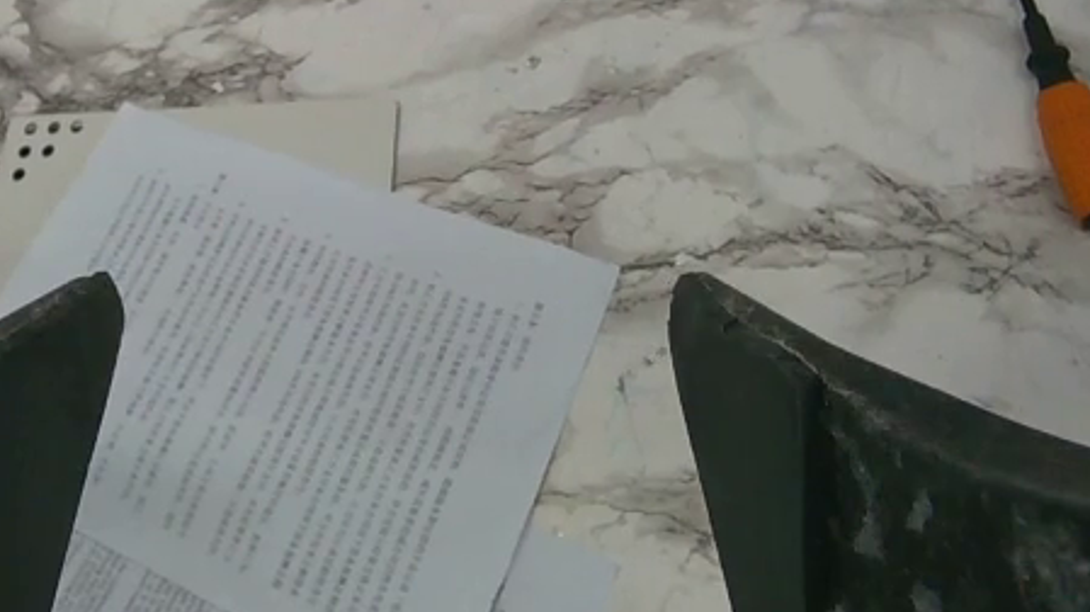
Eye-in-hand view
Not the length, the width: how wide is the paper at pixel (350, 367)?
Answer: approx. 0.206 m
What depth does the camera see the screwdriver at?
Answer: approx. 0.393 m
